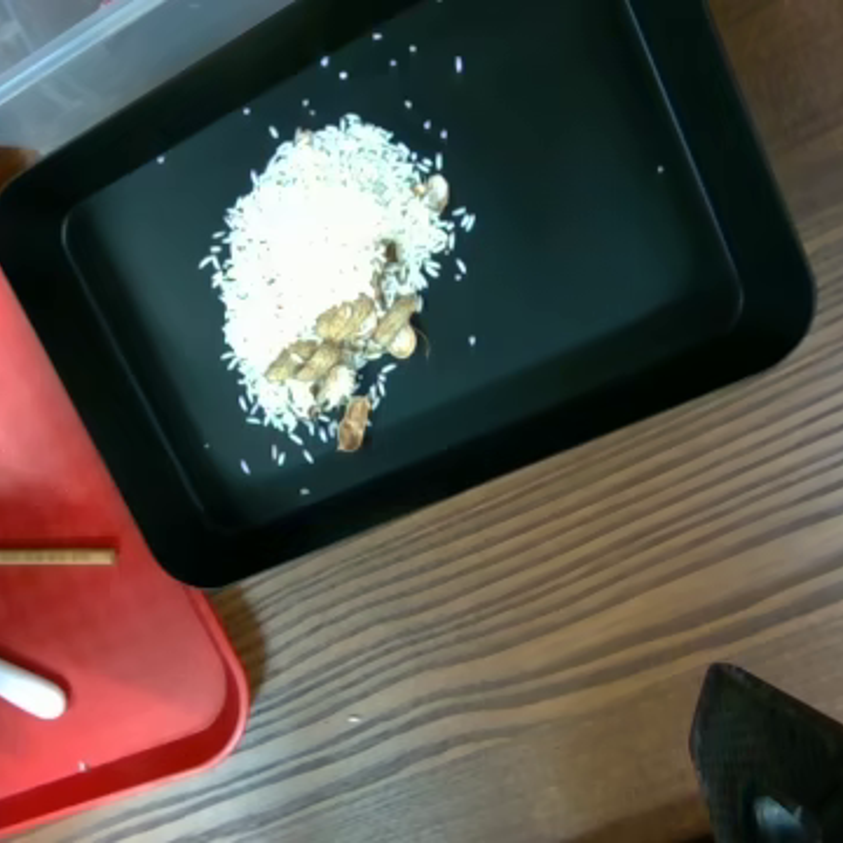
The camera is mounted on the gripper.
(1) how far ahead along the gripper direction is the white fork located at (19,687)
A. 122 mm
B. 225 mm
Solution: B
(2) how much to nudge the hand left or right for the black tray located at (633,293)
A. left: 119 mm
B. right: 119 mm
Solution: B
(3) How far should the hand move laterally to line up with the white fork located at (19,687)?
A. left: 160 mm
B. right: 160 mm
Solution: A
(4) How far in front of the end effector tip, along its axis, is the black tray located at (633,293)?
A. 32 mm
B. 221 mm
C. 61 mm
D. 116 mm
Solution: B
